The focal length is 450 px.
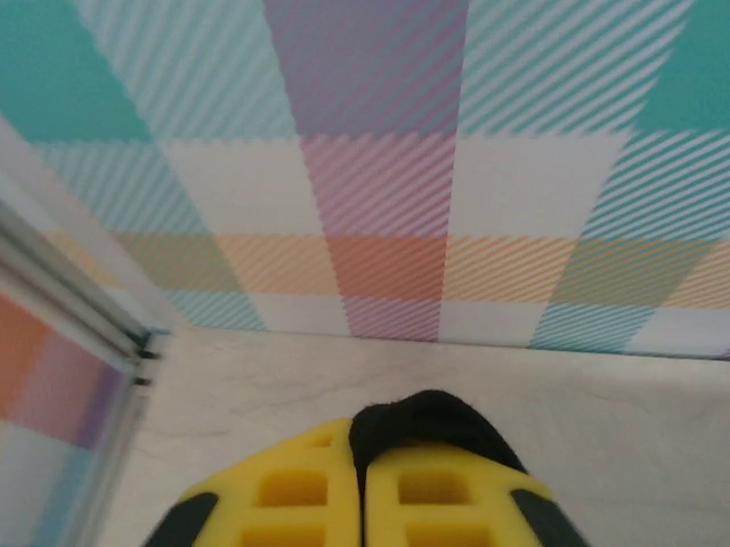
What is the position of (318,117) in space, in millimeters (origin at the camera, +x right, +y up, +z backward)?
(-21, 83, -237)

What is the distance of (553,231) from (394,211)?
0.349 feet

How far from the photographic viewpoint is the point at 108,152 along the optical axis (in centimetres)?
27.3

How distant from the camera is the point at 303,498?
0.072 meters

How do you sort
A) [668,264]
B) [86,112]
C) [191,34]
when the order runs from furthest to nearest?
[668,264] → [86,112] → [191,34]

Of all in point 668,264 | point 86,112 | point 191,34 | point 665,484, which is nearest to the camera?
point 191,34

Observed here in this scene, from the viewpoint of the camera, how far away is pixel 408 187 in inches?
10.77

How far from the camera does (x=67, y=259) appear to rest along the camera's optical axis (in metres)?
0.387

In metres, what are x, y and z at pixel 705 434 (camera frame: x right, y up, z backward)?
(0.293, -0.135, -0.374)

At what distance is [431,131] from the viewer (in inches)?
9.33

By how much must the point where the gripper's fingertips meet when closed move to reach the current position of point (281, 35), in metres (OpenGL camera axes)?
(-0.036, 0.143, -0.108)

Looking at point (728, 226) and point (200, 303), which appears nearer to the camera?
point (728, 226)

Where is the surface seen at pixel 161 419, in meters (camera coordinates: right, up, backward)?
(-0.191, -0.140, -0.430)

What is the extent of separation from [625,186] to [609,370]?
224 millimetres

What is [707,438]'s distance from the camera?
1.222ft

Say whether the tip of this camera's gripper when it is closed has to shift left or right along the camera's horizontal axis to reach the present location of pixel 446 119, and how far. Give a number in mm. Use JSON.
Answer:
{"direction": "right", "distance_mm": 44}

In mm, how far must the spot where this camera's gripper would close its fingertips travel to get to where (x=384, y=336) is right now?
361

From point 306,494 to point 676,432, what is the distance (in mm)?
426

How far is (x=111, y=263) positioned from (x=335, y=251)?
20.4 centimetres

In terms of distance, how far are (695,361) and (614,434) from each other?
0.110 meters

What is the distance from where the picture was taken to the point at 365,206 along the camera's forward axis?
293 millimetres

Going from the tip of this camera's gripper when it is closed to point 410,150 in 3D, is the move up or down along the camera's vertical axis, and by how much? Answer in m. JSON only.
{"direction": "up", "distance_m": 0.104}

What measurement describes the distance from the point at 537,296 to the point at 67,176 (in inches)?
14.00

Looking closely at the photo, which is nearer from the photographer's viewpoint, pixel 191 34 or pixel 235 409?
pixel 191 34

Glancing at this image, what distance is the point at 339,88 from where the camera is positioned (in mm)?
221

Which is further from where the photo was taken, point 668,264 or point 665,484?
point 665,484

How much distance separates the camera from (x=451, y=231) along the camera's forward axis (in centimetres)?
30.5
